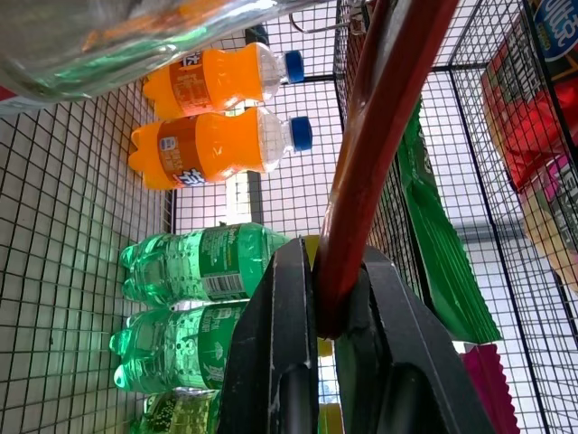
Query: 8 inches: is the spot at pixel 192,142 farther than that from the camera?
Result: yes
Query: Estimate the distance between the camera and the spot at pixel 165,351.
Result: 10.4 inches
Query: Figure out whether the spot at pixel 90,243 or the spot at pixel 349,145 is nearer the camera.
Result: the spot at pixel 349,145
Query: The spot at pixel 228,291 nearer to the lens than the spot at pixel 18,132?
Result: no
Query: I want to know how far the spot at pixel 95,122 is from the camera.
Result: 11.1 inches
